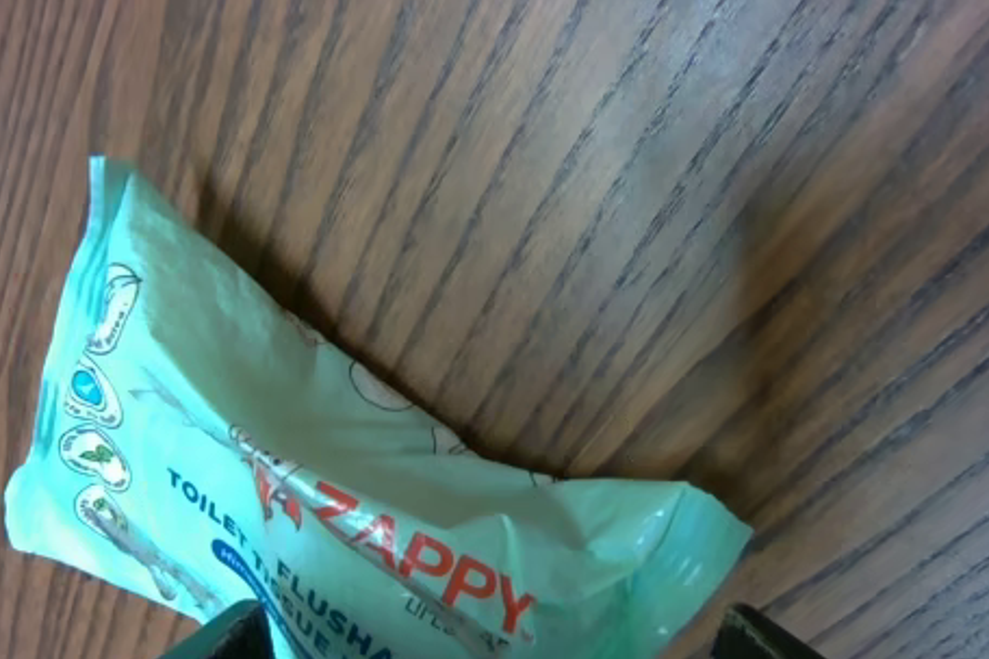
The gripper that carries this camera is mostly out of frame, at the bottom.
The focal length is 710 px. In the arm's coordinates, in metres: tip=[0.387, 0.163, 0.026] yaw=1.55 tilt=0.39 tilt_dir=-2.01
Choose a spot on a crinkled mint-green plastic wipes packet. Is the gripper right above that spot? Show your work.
Crinkled mint-green plastic wipes packet: pixel (363, 536)
Spot straight below the gripper: (488, 638)
Gap right in the picture ~ -0.018 m
Gap up in the picture ~ 0.013 m
Picture right, in the arm's axes = (cos(yaw), sin(yaw)) = (cos(1.55), sin(1.55)) = (0.021, 1.000)
Picture up, in the arm's axes = (-sin(yaw), cos(yaw)) = (-1.000, 0.021)
Move = gap right * picture right + gap up * picture up = -0.018 * (0.021, 1.000) + 0.013 * (-1.000, 0.021) = (-0.013, -0.018) m
Target = tip + move = (0.387, 0.163) + (-0.013, -0.018) = (0.374, 0.145) m
Distance to move = sqrt((-0.013)**2 + (-0.018)**2) = 0.022 m
Lined up (within 0.02 m)? 0.022 >= 0.02, so no
